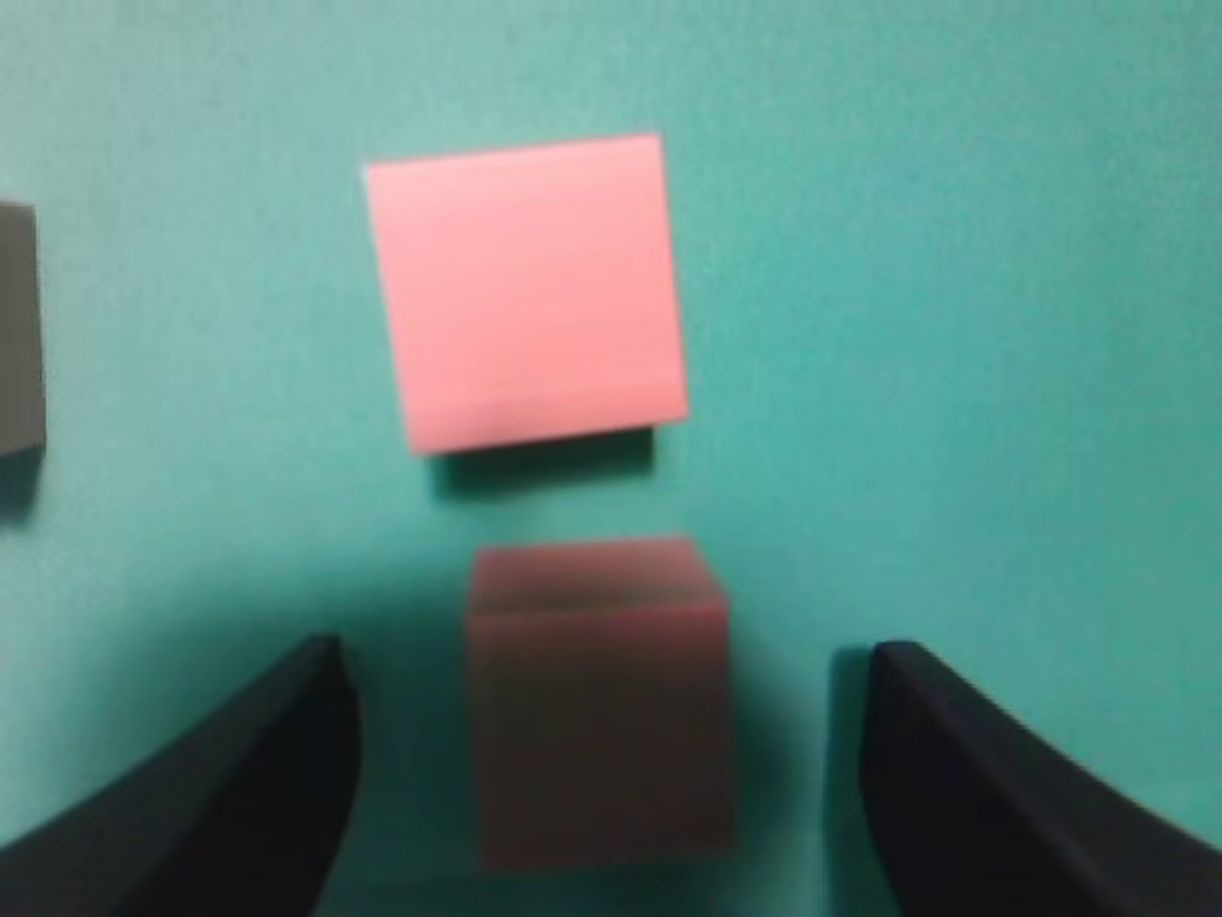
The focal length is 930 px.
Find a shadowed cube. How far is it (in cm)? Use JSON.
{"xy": [602, 698], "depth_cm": 10.3}
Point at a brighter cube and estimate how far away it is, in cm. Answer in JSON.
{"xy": [526, 291], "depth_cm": 9.6}
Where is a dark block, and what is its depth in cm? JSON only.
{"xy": [16, 352], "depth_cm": 11.4}
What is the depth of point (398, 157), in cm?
12.2
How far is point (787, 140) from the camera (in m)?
0.13
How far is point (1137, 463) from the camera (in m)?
0.14
